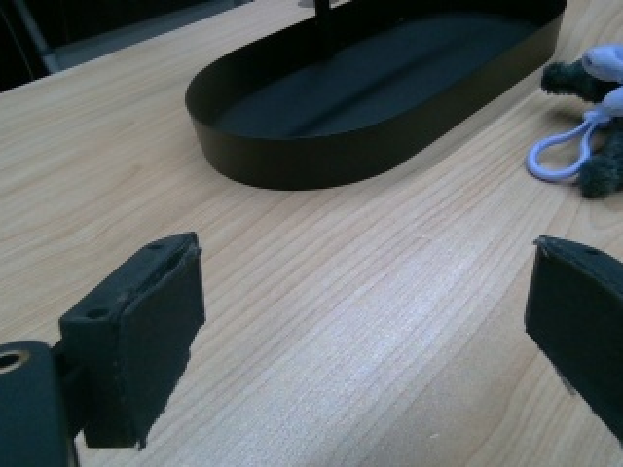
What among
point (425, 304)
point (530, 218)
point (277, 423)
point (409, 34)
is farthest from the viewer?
point (409, 34)

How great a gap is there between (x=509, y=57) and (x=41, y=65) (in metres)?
1.22

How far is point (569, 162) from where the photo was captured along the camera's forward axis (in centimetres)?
20.5

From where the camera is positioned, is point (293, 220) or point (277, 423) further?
point (293, 220)

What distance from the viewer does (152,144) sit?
27.5cm

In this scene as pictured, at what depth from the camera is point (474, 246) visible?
17.5 cm

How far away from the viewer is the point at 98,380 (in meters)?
0.06

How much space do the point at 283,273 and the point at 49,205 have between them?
0.15 meters

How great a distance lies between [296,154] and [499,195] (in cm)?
9.8

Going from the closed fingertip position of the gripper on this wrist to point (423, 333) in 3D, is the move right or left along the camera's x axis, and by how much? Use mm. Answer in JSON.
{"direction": "right", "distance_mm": 27}

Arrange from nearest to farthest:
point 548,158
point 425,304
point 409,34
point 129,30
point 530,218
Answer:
point 425,304
point 530,218
point 548,158
point 409,34
point 129,30

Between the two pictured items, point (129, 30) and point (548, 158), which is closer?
point (548, 158)

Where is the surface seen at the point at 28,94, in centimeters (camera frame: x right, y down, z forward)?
(-24.4, -12.0, 36.8)

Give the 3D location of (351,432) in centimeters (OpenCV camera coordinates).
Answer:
(1.2, 6.1, 12.8)

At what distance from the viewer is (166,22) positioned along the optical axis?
1184 mm

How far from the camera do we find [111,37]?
1.14 metres

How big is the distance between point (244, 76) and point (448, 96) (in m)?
0.15

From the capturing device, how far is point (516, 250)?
0.17 m

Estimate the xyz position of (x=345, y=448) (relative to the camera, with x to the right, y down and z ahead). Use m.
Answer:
(0.010, 0.064, 0.125)

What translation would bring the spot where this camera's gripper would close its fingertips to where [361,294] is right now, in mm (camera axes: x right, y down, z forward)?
(7, 16, 52)

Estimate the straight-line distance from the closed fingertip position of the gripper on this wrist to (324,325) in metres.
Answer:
0.05

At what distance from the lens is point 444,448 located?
121mm

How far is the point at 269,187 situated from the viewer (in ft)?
0.73

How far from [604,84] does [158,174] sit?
0.24 m

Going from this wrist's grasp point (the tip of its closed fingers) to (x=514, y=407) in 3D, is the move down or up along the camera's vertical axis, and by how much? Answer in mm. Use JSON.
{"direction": "down", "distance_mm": 45}

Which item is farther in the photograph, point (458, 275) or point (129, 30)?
point (129, 30)

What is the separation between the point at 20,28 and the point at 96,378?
1.30 metres
